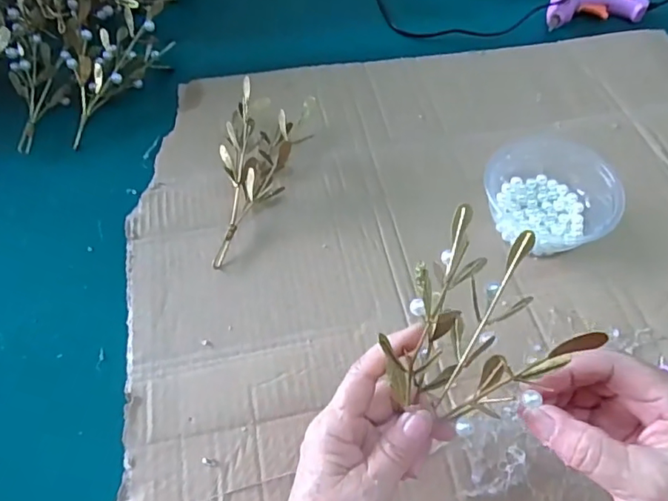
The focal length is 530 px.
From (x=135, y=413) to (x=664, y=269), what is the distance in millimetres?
436

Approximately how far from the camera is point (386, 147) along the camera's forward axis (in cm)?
52.0

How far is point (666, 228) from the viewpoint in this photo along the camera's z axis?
46.7cm

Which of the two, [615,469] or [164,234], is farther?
[164,234]

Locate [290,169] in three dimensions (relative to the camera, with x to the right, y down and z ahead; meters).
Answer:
(-0.041, -0.076, 0.497)

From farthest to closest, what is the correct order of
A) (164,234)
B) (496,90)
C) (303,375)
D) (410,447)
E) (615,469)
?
1. (496,90)
2. (164,234)
3. (303,375)
4. (410,447)
5. (615,469)

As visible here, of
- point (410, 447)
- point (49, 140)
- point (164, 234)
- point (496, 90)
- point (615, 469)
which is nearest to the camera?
point (615, 469)

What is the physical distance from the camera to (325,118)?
534 mm

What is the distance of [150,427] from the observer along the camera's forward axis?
367 mm

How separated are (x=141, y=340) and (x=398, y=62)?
1.313ft

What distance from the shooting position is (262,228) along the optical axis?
1.519ft

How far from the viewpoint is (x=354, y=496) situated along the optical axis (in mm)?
266

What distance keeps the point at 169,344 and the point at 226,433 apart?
0.269 ft

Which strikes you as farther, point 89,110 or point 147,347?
point 89,110

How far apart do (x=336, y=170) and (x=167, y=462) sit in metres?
0.285

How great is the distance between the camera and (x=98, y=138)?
0.511 metres

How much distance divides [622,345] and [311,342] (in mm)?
244

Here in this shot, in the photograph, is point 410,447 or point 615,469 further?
point 410,447

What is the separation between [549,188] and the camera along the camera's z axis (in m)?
0.479

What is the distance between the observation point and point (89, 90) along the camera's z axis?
0.511 meters

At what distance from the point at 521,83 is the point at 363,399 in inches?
17.14

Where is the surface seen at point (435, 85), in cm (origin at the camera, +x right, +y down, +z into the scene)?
(10.9, -17.8, 57.4)

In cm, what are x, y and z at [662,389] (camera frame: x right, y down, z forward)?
(14.9, 6.3, 24.1)
